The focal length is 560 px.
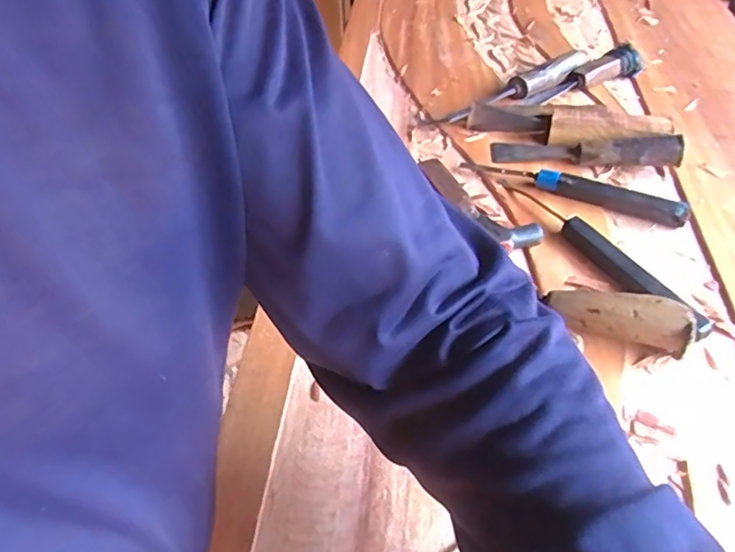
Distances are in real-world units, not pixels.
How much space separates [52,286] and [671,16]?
97.1 cm

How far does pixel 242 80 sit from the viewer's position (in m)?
0.202

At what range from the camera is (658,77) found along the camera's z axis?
736mm

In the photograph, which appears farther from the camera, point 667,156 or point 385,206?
point 667,156

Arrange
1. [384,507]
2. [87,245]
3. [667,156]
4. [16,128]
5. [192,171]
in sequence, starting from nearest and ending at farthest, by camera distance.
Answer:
[16,128] → [87,245] → [192,171] → [384,507] → [667,156]

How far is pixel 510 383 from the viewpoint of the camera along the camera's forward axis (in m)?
0.248

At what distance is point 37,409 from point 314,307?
11.5cm

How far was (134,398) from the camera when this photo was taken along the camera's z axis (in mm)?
227

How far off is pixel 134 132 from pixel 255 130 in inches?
1.68

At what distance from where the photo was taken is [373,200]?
237 mm

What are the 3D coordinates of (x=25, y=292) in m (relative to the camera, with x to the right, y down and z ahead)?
(-0.107, 0.005, 0.176)

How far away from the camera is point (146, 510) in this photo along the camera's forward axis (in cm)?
26.0

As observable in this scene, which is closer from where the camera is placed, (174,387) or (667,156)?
(174,387)

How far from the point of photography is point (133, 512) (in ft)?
0.830

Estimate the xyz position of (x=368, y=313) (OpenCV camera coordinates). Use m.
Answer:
(0.000, 0.017, 0.257)

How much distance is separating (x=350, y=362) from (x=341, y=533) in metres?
0.157

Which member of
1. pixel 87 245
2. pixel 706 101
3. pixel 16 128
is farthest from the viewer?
pixel 706 101

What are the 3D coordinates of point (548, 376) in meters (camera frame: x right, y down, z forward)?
(0.081, 0.045, 0.251)

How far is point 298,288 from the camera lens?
0.252m

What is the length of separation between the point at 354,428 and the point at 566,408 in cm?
20.4

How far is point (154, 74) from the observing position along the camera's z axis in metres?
0.184

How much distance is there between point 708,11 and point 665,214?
1.716 ft

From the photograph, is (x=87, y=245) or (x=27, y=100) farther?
(x=87, y=245)
